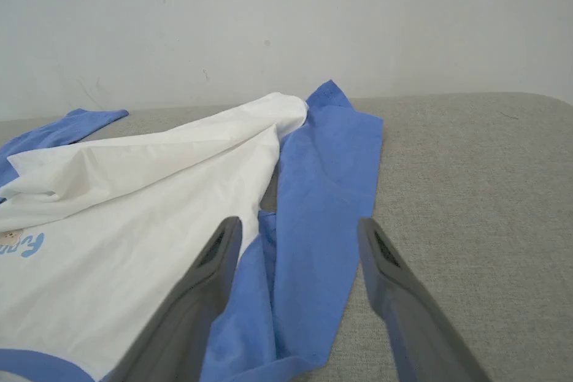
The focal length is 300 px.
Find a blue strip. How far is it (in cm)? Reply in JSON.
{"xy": [275, 325], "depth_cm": 18.7}
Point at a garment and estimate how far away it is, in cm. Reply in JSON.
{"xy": [69, 260], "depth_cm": 24.3}
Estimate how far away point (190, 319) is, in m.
0.07
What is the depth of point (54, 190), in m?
0.27
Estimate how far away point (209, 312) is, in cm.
7.7
